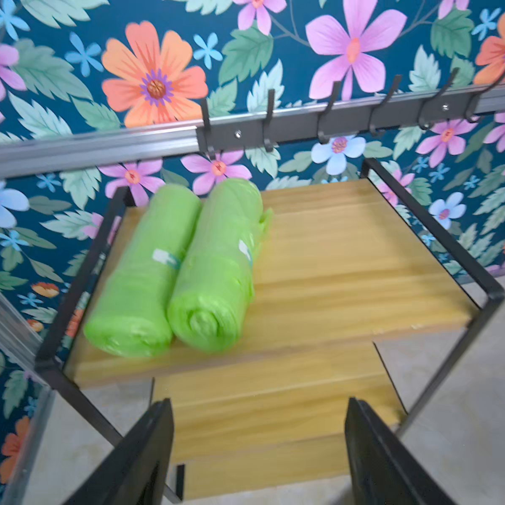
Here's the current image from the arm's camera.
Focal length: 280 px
[request] What is the lateral distance, with direction, from the gripper tips to the lime green roll at (213, 291)? Report lengths in centimeters.
[reply] It's 2.9 centimeters left.
[request] Give the along-axis distance from the fingertip plane to the lime green roll at (213, 291). Report lengths in centimeters.
[reply] 7.4 centimeters along the approach axis.
